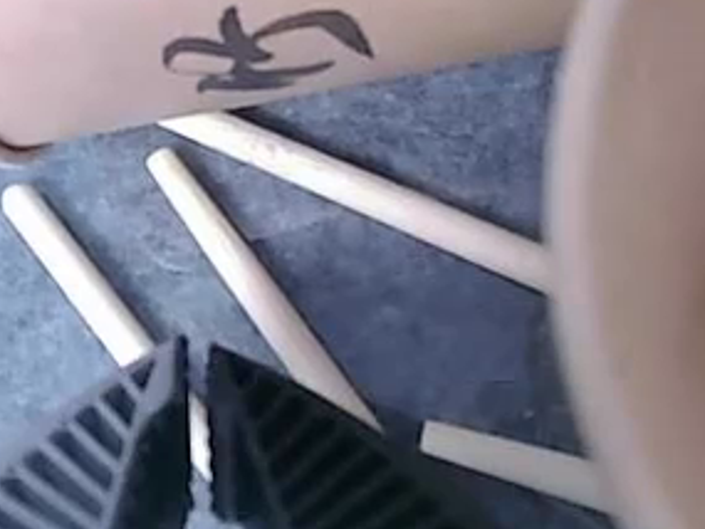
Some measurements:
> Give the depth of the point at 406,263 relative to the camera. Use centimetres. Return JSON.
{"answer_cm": 15.7}
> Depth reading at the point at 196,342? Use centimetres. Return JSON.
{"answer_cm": 15.9}
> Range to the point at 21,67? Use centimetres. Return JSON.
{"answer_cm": 11.5}
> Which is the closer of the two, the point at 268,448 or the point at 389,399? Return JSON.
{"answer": "point at 268,448"}
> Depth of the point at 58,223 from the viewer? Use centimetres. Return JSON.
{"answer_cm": 16.3}
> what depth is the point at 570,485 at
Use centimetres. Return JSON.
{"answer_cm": 14.7}
